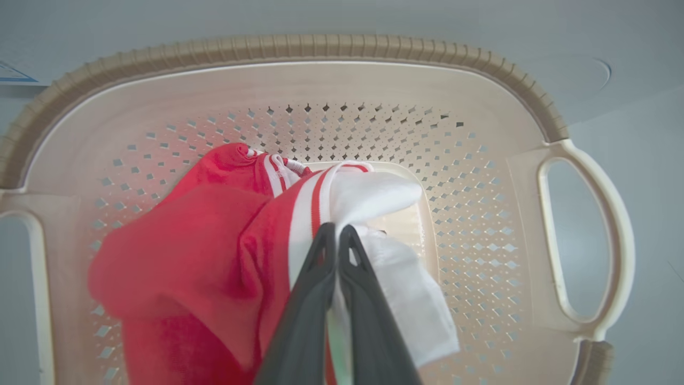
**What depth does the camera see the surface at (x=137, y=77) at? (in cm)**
12.1 cm

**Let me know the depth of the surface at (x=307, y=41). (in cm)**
12.6 cm

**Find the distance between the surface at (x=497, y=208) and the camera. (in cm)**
15.2 cm

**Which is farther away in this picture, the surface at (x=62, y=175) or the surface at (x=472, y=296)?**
the surface at (x=472, y=296)

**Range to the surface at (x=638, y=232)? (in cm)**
31.6 cm

